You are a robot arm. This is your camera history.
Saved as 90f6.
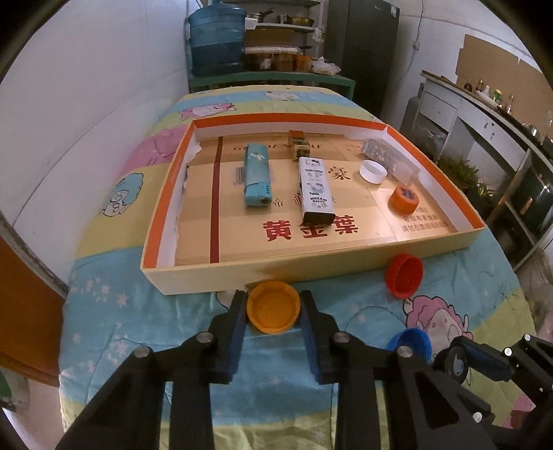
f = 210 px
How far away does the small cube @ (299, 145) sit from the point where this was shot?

around 20 cm

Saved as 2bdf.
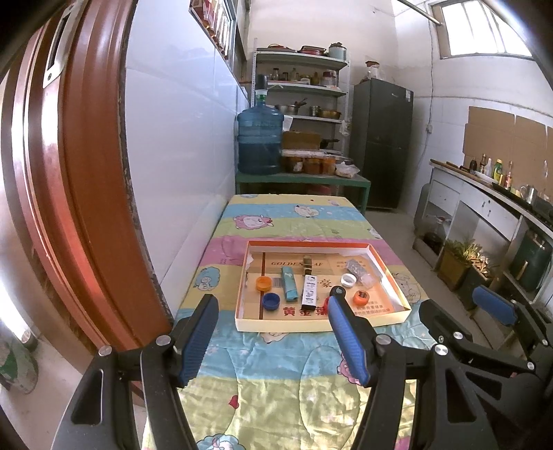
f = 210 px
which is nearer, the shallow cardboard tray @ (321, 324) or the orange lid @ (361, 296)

the shallow cardboard tray

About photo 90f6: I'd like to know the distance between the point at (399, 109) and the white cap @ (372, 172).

around 223 cm

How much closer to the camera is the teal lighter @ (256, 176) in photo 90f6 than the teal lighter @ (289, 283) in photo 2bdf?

21 cm

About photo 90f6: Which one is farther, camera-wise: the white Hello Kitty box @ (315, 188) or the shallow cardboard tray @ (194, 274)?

the white Hello Kitty box

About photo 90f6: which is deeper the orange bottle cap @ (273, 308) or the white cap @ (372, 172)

the white cap

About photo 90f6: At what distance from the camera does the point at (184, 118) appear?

around 33 cm

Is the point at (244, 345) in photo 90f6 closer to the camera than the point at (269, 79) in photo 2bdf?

yes

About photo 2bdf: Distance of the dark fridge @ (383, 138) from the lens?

around 179 cm

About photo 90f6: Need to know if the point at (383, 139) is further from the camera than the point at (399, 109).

no

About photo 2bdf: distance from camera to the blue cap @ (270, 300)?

around 35 cm

